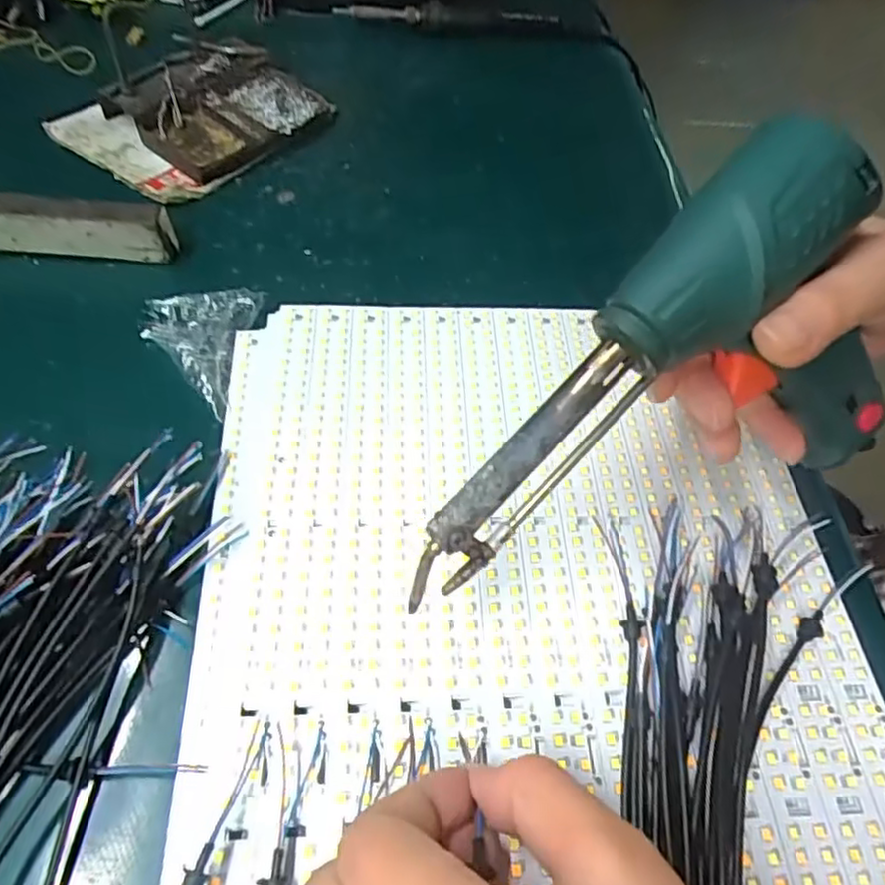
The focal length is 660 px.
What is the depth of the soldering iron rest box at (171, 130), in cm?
44.0
